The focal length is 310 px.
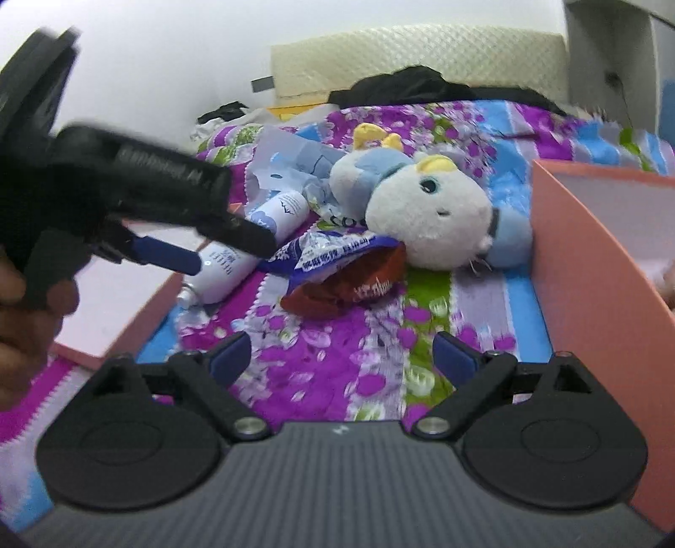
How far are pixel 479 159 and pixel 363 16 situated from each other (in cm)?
162.3

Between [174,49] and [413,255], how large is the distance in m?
1.999

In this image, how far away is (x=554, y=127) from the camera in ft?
1.604

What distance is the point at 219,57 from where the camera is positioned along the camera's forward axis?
5.775 feet

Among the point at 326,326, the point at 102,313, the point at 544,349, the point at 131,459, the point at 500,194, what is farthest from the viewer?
the point at 500,194

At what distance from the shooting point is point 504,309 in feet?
0.866

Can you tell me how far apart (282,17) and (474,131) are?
1817 mm

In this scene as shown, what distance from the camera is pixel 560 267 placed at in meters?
0.207

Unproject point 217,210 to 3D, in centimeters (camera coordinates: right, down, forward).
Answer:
(-5.6, -2.2, 13.1)

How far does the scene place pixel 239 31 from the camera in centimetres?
163.3

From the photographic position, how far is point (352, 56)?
1.560 m

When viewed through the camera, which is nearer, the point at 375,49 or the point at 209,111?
the point at 375,49

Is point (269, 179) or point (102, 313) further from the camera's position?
point (269, 179)

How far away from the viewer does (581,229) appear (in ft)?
0.542

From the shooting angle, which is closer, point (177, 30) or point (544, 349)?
point (544, 349)

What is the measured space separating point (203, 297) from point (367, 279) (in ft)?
0.570

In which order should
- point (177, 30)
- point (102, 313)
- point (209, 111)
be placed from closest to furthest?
point (102, 313), point (177, 30), point (209, 111)

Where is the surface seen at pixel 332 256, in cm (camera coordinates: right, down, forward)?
(-0.9, -0.4, 27.6)

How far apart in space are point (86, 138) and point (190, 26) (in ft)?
7.285

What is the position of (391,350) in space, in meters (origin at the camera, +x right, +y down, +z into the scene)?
(0.039, 0.072, 0.243)

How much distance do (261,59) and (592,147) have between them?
2006mm

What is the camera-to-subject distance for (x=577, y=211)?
170 mm

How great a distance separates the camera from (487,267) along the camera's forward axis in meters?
0.303
